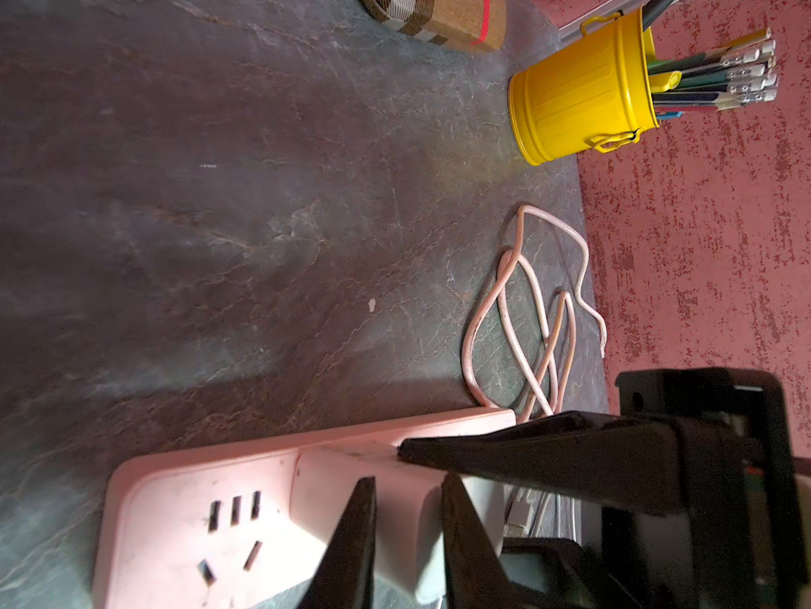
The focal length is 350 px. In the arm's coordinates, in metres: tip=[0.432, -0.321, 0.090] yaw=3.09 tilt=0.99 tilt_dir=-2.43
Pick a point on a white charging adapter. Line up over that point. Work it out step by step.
White charging adapter: pixel (407, 510)
Going straight down, the gripper lands at: (409, 492)
Error right in the image ≈ -0.004 m
Error up in the image ≈ -0.002 m
Image right, in the arm's axes = (cos(yaw), sin(yaw)) = (cos(3.09), sin(3.09)) = (-0.999, 0.052)
Image up, in the arm's axes = (-sin(yaw), cos(yaw)) = (-0.052, -0.999)
Move = error right · image right + error up · image up = -0.004 · (-0.999, 0.052) + (-0.002) · (-0.052, -0.999) = (0.004, 0.002) m
New position = tip + move = (0.432, -0.321) + (0.004, 0.002) = (0.436, -0.319) m
Length of the move = √(0.004² + 0.002²) = 0.004 m
Lined up before the move (within 0.02 m)? 0.004 < 0.02, so yes
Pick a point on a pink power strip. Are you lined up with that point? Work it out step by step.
Pink power strip: pixel (192, 488)
Going straight down, the gripper lands at: (409, 492)
Error right in the image ≈ -0.037 m
Error up in the image ≈ -0.002 m
Image right, in the arm's axes = (cos(yaw), sin(yaw)) = (cos(3.09), sin(3.09)) = (-0.999, 0.052)
Image up, in the arm's axes = (-sin(yaw), cos(yaw)) = (-0.052, -0.999)
Move = error right · image right + error up · image up = -0.037 · (-0.999, 0.052) + (-0.002) · (-0.052, -0.999) = (0.037, 0.000) m
New position = tip + move = (0.432, -0.321) + (0.037, 0.000) = (0.469, -0.321) m
Length of the move = √(0.037² + 0.000²) = 0.037 m
Lined up (within 0.02 m)? 0.037 ≥ 0.02, so no
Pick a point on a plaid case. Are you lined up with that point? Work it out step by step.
Plaid case: pixel (444, 12)
Going straight down, the gripper lands at: (409, 492)
Error right in the image ≈ 0.085 m
Error up in the image ≈ 0.235 m
Image right, in the arm's axes = (cos(yaw), sin(yaw)) = (cos(3.09), sin(3.09)) = (-0.999, 0.052)
Image up, in the arm's axes = (-sin(yaw), cos(yaw)) = (-0.052, -0.999)
Move = error right · image right + error up · image up = 0.085 · (-0.999, 0.052) + 0.235 · (-0.052, -0.999) = (-0.097, -0.230) m
New position = tip + move = (0.432, -0.321) + (-0.097, -0.230) = (0.335, -0.551) m
Length of the move = √((-0.097)² + (-0.230)²) = 0.250 m
Lined up (within 0.02 m)? 0.250 ≥ 0.02, so no
